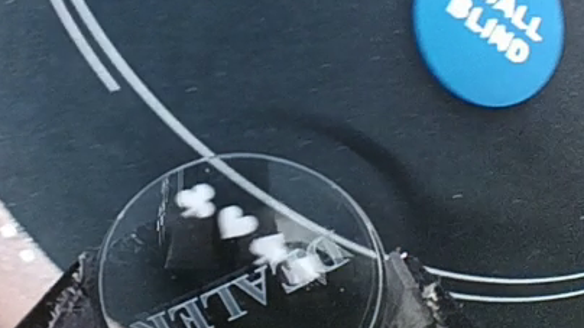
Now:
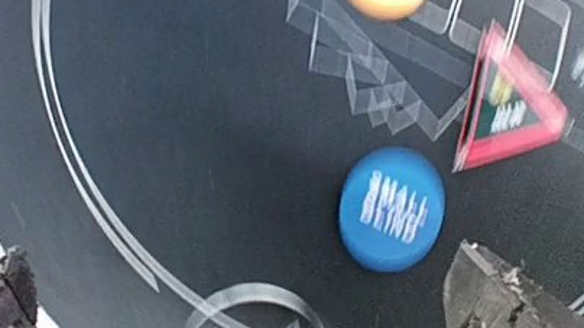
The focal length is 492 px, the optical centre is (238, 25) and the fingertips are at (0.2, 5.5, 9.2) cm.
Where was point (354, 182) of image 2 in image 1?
out of view
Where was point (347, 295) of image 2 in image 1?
[424, 138]
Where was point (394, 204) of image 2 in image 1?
[496, 13]
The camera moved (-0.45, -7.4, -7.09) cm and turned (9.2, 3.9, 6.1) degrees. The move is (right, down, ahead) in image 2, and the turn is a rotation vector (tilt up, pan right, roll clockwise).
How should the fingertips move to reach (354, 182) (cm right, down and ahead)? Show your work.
In image 1: out of view, so can't triangulate
Estimated depth ≈ 20.3 cm
Right of the camera ≈ 5.1 cm
Down from the camera ≈ 6.9 cm
Offset = (right, down, depth) - fingertips = (5.1, 6.9, 20.3) - (0.2, 5.5, 9.2) = (4.9, 1.4, 11.1) cm
Is that point where the fingertips would close? no
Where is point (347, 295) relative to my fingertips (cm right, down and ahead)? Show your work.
In image 1: (424, 138)
Lens distortion: too large to triangulate
Estimated depth ≈ 18.7 cm
Right of the camera ≈ 4.7 cm
Down from the camera ≈ 11.7 cm
Offset = (right, down, depth) - fingertips = (4.7, 11.7, 18.7) - (0.2, 5.5, 9.2) = (4.5, 6.2, 9.5) cm
Is that point where the fingertips would close? no
